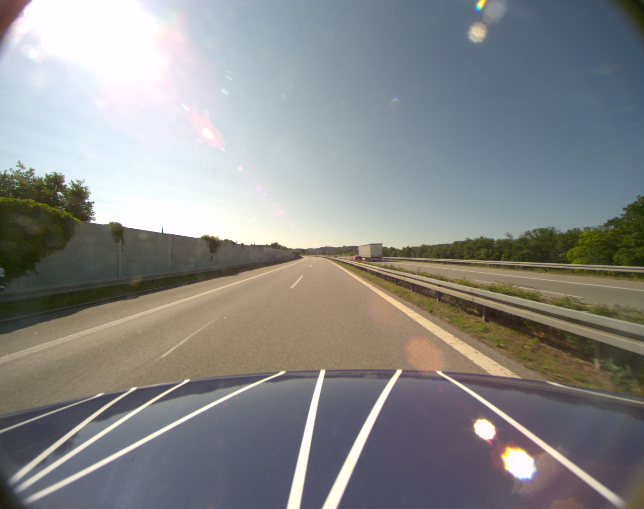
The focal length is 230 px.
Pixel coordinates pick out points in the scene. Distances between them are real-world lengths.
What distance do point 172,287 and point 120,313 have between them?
18.6ft

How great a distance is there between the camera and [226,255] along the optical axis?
85.7 feet

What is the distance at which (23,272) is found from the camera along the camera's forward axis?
8.04m

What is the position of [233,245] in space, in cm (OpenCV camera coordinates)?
(-1123, -142, 2822)

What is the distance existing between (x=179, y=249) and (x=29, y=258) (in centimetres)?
930

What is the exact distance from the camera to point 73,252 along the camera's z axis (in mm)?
9764

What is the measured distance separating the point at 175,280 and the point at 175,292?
3.20 m

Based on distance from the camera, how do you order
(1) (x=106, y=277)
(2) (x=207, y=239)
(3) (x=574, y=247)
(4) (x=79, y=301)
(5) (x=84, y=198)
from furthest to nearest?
(3) (x=574, y=247), (2) (x=207, y=239), (5) (x=84, y=198), (1) (x=106, y=277), (4) (x=79, y=301)

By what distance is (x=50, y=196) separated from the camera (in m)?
13.5

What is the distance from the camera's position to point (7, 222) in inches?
290

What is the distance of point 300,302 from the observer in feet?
26.2

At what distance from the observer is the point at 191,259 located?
18.8 meters

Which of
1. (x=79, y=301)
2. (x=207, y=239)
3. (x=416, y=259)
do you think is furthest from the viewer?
(x=416, y=259)

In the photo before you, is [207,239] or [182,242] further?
[207,239]

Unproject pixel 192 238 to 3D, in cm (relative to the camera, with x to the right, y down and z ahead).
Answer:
(-1098, -155, 1901)

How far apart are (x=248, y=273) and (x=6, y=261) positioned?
1486cm

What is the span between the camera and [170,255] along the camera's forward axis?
53.0 feet

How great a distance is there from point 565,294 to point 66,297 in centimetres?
1994

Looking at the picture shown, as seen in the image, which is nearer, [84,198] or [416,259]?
[84,198]

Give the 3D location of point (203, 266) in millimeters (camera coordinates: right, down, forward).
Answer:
(-11053, 861, 20809)

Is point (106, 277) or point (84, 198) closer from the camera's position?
point (106, 277)

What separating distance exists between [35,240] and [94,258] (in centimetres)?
265

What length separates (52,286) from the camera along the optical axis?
8.97 metres
